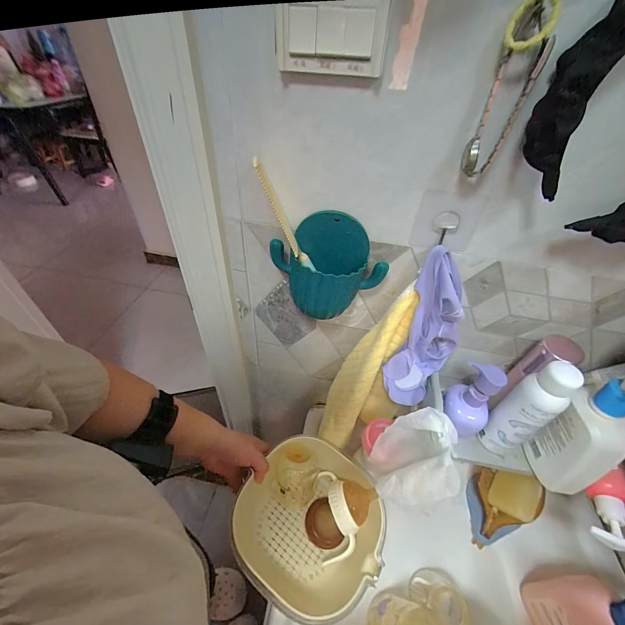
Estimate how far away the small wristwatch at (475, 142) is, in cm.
23.9
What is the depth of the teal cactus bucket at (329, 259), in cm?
36.1
